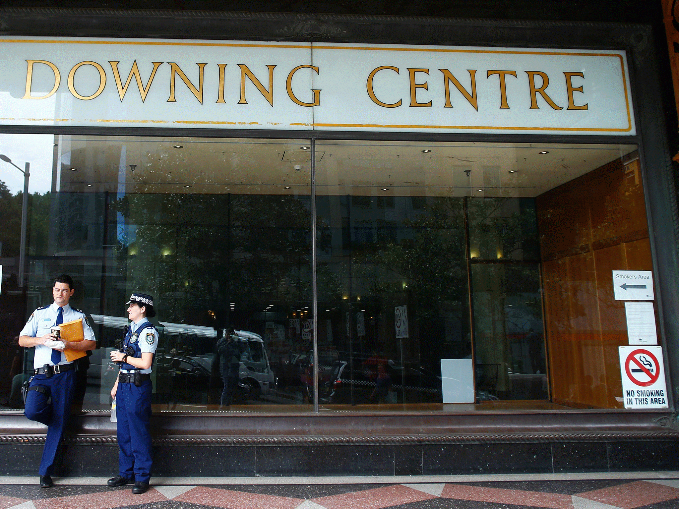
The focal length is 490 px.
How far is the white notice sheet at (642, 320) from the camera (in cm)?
438.3
